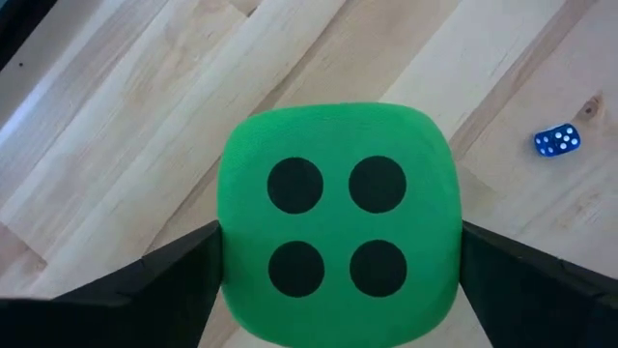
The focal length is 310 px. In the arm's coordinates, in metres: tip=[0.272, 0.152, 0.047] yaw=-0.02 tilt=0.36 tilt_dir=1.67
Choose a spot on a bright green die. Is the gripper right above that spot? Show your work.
Bright green die: pixel (337, 222)
Going straight down, the gripper lands at: (340, 230)
Offset right in the picture ≈ -0.002 m
Offset up in the picture ≈ 0.005 m
Picture right, in the arm's axes = (cos(yaw), sin(yaw)) = (cos(-0.02), sin(-0.02)) = (1.000, -0.020)
Picture up, in the arm's axes = (-sin(yaw), cos(yaw)) = (0.020, 1.000)
Move = offset right × picture right + offset up × picture up = -0.002 × (1.000, -0.020) + 0.005 × (0.020, 1.000) = (-0.002, 0.005) m
Target = tip + move = (0.272, 0.152) + (-0.002, 0.005) = (0.270, 0.157) m
Length of the move = √((-0.002)² + 0.005²) = 0.005 m
Lined up (within 0.02 m)? 0.005 < 0.02, so yes
